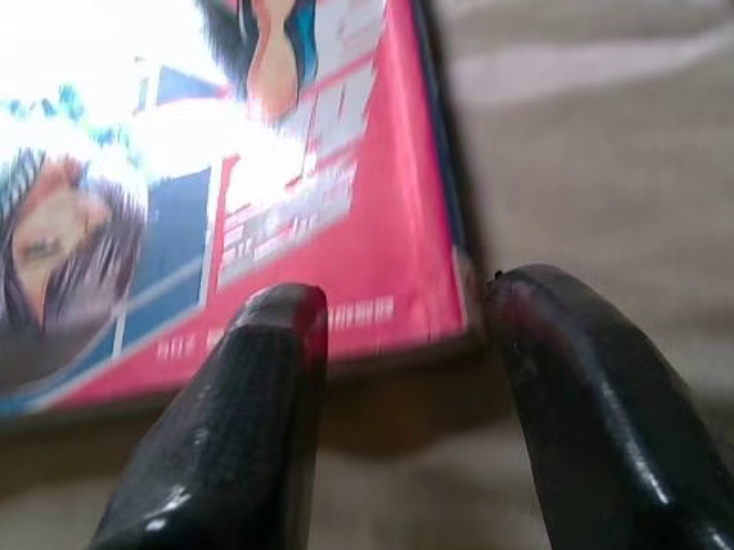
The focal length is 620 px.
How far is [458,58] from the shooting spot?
0.137 metres

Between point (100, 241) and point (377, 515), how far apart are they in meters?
0.089

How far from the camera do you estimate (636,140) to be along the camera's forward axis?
0.112m

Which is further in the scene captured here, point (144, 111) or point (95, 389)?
point (144, 111)

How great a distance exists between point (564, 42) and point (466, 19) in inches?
1.00

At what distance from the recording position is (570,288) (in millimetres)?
96

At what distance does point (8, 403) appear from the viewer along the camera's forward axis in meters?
0.130

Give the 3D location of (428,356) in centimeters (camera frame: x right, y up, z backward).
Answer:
(1.1, -1.4, -10.8)

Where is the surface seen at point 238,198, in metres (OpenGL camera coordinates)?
(-0.029, 0.017, -0.137)

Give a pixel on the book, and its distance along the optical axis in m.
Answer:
(147, 132), 0.155 m

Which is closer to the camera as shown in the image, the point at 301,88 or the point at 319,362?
the point at 319,362

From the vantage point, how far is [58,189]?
0.155 meters

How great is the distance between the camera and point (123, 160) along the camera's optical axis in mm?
153

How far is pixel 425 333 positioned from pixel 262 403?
46 mm

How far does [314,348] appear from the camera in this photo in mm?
89

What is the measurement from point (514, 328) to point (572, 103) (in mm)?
50

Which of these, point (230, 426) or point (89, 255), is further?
point (89, 255)

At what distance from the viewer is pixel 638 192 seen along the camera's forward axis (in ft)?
0.350
